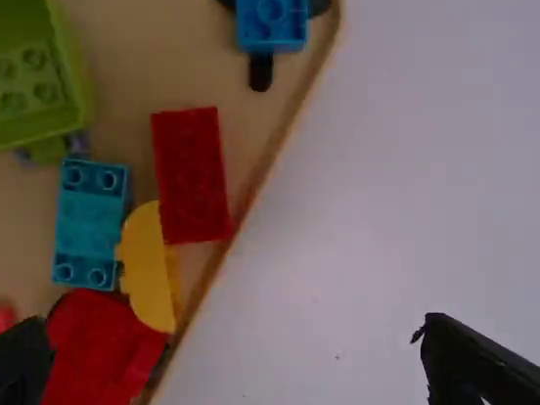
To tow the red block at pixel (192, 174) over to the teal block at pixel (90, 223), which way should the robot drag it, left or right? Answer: left
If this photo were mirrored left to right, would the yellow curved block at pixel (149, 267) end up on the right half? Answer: yes
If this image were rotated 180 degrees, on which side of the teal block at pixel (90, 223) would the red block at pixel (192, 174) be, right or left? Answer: left
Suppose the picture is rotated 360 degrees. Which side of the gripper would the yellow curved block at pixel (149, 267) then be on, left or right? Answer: left
